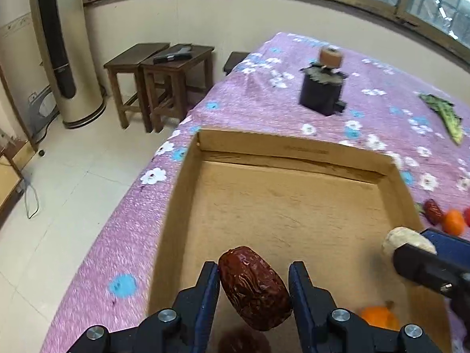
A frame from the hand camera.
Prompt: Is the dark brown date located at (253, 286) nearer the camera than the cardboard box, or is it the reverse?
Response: Of the dark brown date located at (253, 286) and the cardboard box, nearest the camera position is the dark brown date.

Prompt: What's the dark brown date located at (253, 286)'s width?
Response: The dark brown date located at (253, 286) is roughly 0.025 m across.

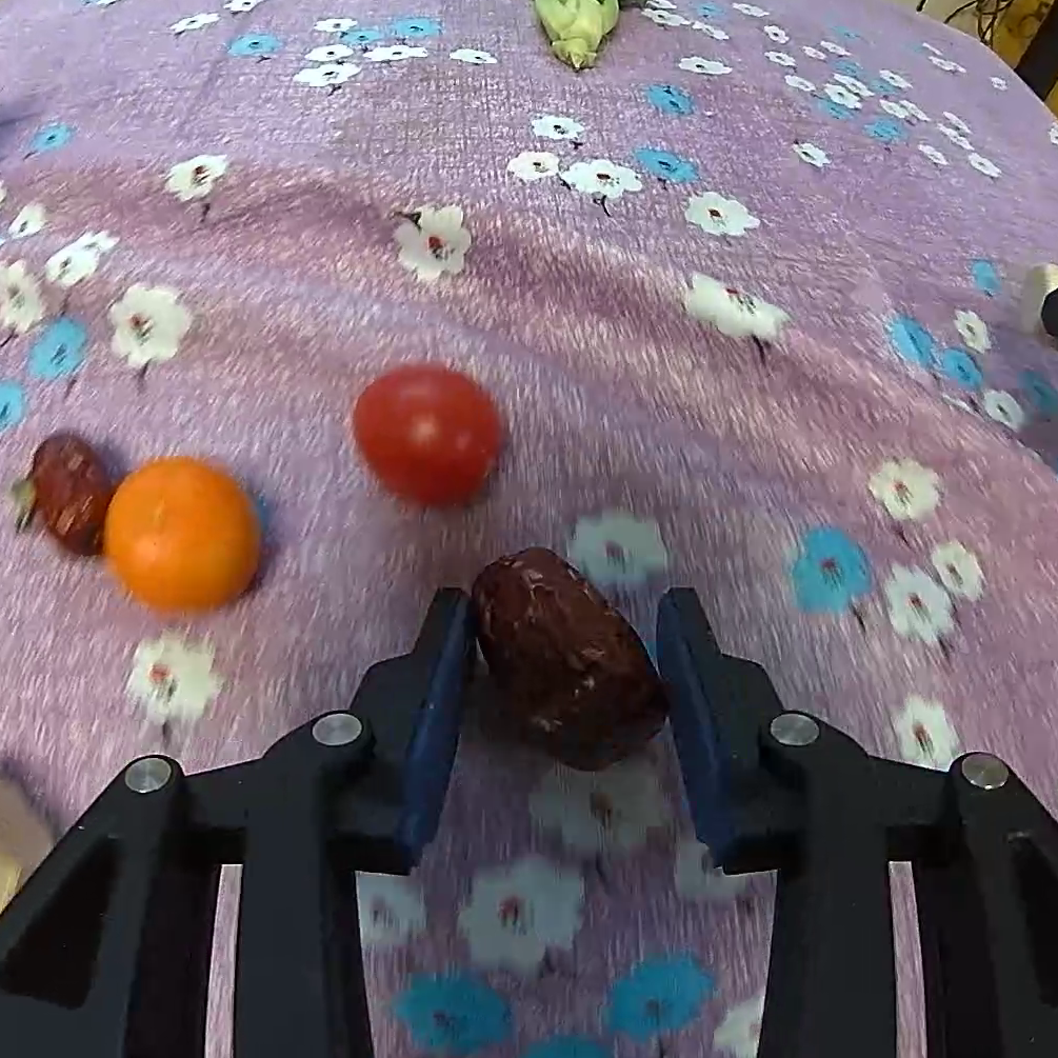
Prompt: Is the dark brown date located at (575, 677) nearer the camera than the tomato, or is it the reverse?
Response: Of the dark brown date located at (575, 677) and the tomato, nearest the camera position is the dark brown date.

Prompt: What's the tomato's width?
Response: The tomato is roughly 0.031 m across.

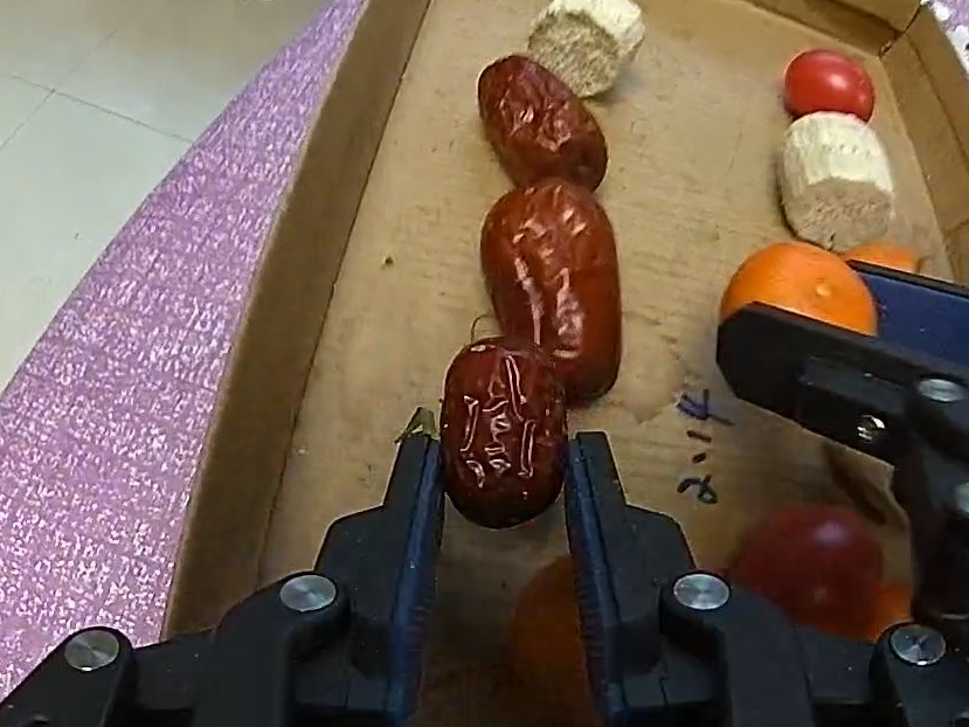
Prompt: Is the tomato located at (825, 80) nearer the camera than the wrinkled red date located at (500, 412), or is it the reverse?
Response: Of the tomato located at (825, 80) and the wrinkled red date located at (500, 412), nearest the camera position is the wrinkled red date.

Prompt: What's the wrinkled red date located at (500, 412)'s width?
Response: The wrinkled red date located at (500, 412) is roughly 0.021 m across.

